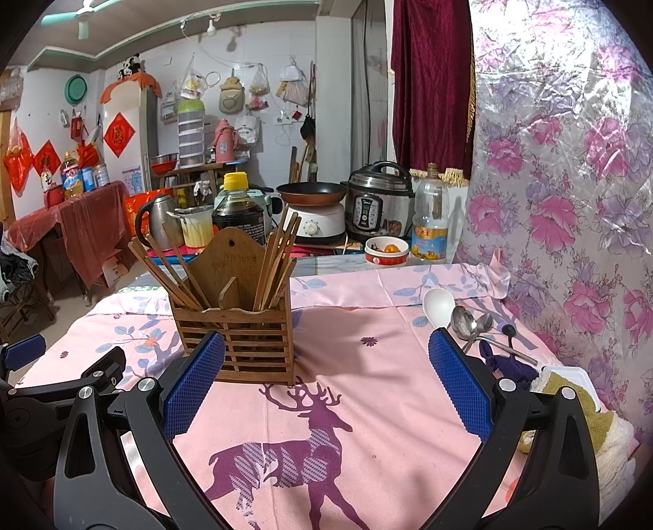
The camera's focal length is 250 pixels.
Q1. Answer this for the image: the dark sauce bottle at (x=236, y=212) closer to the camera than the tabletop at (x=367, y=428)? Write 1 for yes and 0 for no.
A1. 0

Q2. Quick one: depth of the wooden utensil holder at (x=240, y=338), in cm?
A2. Its depth is about 27.9 cm.

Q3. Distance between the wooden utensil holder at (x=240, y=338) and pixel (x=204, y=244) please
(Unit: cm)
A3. Approximately 73.3 cm.

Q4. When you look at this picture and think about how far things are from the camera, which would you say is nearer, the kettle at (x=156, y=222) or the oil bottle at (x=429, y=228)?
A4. The oil bottle is nearer the lens.

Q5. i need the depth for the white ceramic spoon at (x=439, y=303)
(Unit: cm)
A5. It's about 44.2 cm away.

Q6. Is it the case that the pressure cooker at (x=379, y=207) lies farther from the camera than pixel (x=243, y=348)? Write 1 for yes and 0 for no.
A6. 1

